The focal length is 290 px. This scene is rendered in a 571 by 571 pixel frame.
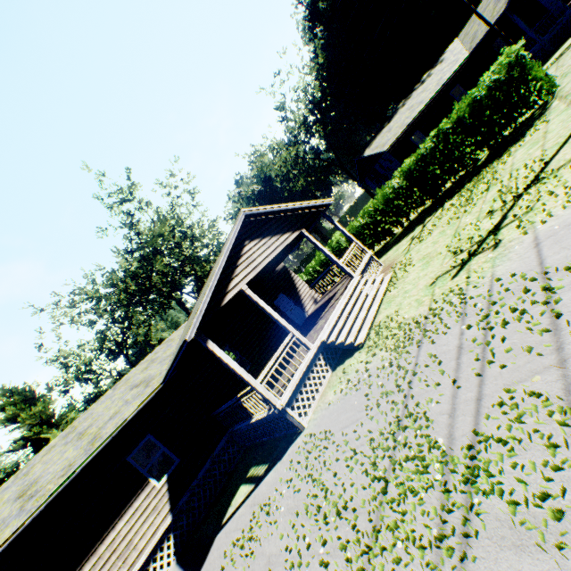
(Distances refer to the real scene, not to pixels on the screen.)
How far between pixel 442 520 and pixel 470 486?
1.77 feet

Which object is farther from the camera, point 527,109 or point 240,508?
point 527,109

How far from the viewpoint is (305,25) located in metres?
63.4

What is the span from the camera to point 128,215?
35.1 m

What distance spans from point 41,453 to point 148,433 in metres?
6.04

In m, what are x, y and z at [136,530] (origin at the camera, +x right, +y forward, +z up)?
(-4.93, 9.48, -8.14)

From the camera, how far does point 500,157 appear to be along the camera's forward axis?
12297 millimetres

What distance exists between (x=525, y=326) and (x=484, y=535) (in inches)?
118

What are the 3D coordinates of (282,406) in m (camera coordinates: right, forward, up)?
(-0.10, 8.74, -3.70)

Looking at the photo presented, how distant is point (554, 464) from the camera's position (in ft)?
9.78

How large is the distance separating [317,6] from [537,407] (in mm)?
60015

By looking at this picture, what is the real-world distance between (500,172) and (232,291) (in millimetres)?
10956

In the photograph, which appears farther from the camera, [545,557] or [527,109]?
[527,109]

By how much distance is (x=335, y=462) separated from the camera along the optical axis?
6203 millimetres

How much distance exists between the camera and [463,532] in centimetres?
318

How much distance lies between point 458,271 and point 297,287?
455 inches

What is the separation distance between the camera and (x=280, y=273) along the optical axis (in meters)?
18.7

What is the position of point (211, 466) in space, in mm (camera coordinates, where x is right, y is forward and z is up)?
(-2987, 11445, -7243)

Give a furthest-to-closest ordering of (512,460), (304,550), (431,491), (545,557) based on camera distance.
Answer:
(304,550), (431,491), (512,460), (545,557)

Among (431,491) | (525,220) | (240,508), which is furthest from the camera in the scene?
(240,508)

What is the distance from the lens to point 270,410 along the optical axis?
910 centimetres

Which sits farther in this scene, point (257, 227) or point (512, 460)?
point (257, 227)

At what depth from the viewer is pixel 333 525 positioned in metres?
4.96
